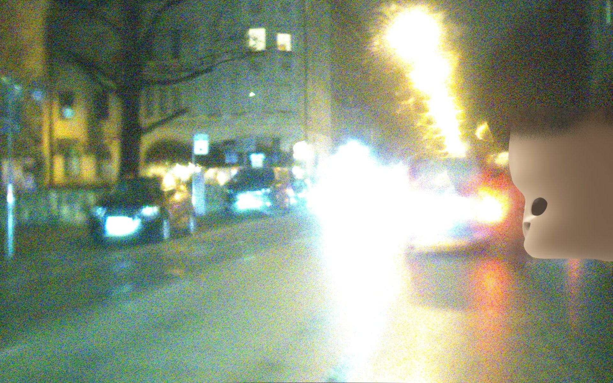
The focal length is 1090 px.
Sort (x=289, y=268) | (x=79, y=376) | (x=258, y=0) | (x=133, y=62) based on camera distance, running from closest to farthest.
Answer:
(x=79, y=376) → (x=289, y=268) → (x=133, y=62) → (x=258, y=0)

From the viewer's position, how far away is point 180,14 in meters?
68.4

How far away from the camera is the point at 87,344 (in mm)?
10057

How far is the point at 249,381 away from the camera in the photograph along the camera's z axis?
8.28 meters

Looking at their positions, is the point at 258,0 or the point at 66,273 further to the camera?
the point at 258,0

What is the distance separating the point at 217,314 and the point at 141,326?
1.06 m

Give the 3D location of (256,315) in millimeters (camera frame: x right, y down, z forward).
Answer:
(-529, 1394, 12028)

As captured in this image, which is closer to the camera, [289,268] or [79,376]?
[79,376]

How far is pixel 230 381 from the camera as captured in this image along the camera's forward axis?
8375mm

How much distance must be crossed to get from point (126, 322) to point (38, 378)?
3.09 metres

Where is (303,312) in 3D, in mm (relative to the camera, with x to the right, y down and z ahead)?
(-6, 1406, 12414)

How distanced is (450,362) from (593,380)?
3.98 ft

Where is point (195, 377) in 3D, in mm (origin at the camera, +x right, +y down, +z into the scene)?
(-839, 1447, 8403)

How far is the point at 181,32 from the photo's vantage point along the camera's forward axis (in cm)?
6859

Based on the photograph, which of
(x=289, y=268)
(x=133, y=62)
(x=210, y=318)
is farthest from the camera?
(x=133, y=62)

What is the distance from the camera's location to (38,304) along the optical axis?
44.3 feet

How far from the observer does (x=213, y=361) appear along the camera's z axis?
9213 mm

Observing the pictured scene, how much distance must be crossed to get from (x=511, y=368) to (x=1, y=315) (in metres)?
6.04

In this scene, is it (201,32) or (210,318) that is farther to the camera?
(201,32)

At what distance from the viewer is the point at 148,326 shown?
1132 cm

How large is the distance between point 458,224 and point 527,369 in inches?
496

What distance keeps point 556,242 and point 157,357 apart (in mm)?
17824

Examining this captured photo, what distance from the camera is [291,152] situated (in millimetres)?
64977
